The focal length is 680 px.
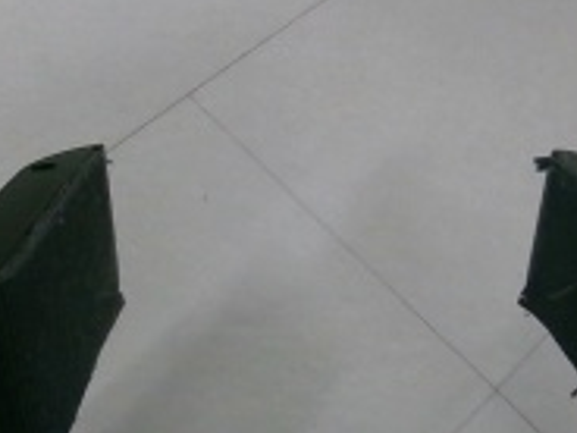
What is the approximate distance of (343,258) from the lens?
14.2cm

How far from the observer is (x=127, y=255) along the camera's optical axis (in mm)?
140

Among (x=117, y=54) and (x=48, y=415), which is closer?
(x=48, y=415)

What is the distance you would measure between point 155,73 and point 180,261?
49 mm

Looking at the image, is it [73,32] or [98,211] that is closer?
[98,211]

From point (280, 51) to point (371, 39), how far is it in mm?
23

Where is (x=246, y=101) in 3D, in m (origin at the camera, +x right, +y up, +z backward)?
(-0.010, 0.026, -0.159)

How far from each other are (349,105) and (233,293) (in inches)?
2.11

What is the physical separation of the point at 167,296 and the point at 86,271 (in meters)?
0.039

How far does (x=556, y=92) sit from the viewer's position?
16.5cm

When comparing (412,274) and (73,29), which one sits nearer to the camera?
(412,274)

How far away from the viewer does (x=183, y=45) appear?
6.52 inches

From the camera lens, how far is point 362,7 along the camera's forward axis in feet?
0.570

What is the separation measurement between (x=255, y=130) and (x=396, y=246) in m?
0.041

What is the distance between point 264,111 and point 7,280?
0.093 meters

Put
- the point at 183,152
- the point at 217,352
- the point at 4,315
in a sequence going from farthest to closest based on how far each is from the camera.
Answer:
1. the point at 183,152
2. the point at 217,352
3. the point at 4,315

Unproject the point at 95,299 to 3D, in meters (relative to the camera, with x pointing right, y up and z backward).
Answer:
(-0.029, -0.013, -0.103)

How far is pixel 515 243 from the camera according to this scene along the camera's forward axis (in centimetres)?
14.6

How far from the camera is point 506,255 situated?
145mm

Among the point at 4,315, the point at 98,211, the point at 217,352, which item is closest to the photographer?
the point at 4,315

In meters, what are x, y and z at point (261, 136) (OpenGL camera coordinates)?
(-0.006, 0.018, -0.155)

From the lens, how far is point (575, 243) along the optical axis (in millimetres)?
100

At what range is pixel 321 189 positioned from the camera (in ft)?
0.490
